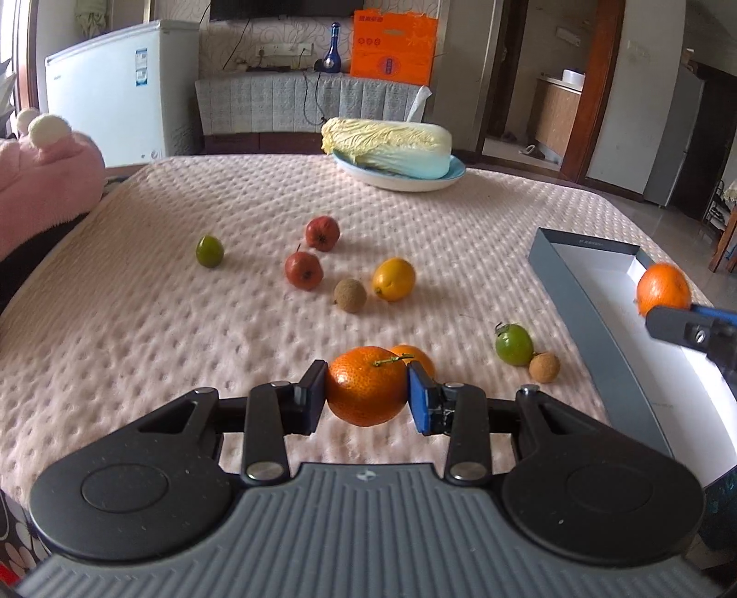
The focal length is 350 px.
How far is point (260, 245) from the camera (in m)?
0.329
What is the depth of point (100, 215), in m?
0.346
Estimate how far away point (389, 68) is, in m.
1.471
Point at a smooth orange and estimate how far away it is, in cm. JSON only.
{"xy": [364, 393], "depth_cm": 12.7}
